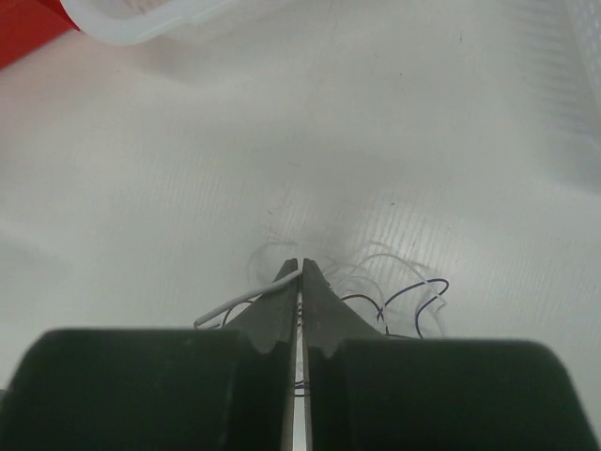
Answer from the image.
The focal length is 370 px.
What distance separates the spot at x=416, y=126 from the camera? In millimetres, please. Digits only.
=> 309
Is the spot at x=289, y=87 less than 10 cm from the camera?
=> No.
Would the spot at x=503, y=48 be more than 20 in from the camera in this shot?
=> No.
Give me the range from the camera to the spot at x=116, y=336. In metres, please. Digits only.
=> 0.035
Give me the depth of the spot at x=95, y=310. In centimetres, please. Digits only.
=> 32.7
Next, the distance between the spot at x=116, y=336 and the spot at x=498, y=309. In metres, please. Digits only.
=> 0.331
